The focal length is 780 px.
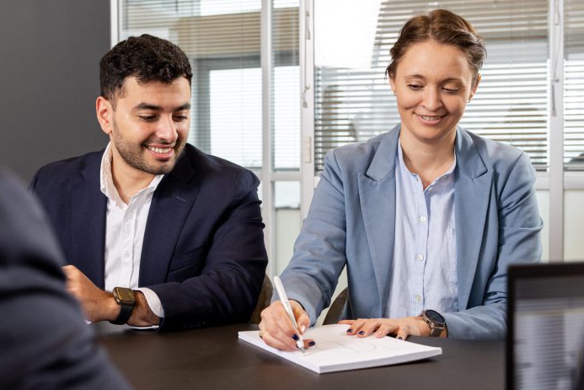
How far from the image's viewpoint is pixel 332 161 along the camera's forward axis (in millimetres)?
2357

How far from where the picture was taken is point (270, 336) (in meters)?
1.61

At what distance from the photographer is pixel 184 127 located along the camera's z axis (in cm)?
246

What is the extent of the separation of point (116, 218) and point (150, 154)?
223 millimetres

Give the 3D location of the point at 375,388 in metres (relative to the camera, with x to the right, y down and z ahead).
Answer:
(0.14, 0.33, 1.35)

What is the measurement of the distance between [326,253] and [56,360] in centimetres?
175

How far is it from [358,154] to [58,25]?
9.42 feet

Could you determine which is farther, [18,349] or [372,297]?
[372,297]

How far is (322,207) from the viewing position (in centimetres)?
233

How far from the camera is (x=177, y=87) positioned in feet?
8.00

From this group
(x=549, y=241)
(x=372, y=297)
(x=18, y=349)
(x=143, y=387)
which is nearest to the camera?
(x=18, y=349)

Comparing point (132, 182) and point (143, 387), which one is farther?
point (132, 182)

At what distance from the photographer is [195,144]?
17.3 ft

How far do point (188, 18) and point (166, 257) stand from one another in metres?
3.26

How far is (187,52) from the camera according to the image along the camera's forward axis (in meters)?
5.24

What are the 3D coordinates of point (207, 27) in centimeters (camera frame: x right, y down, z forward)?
(-56, -110, 514)

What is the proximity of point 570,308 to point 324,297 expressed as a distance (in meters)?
1.55

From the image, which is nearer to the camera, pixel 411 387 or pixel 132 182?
pixel 411 387

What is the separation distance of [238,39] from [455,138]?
2.97m

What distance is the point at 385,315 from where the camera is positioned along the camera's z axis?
2266 millimetres

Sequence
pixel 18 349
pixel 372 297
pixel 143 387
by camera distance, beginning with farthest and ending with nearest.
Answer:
pixel 372 297, pixel 143 387, pixel 18 349

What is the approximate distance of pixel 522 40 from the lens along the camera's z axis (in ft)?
14.6

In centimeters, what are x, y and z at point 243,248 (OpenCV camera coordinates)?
(-14, 15, 223)
